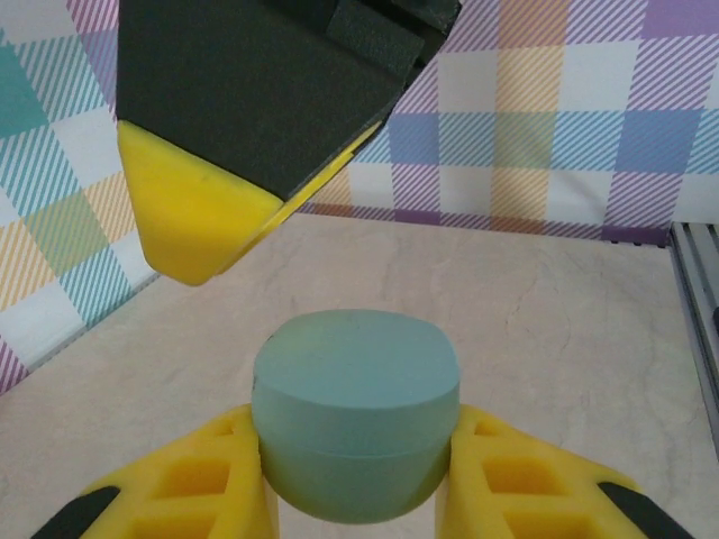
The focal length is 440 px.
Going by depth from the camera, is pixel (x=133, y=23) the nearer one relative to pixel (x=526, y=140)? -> yes
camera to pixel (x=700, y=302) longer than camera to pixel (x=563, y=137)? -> no
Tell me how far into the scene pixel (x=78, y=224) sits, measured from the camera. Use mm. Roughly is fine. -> 592
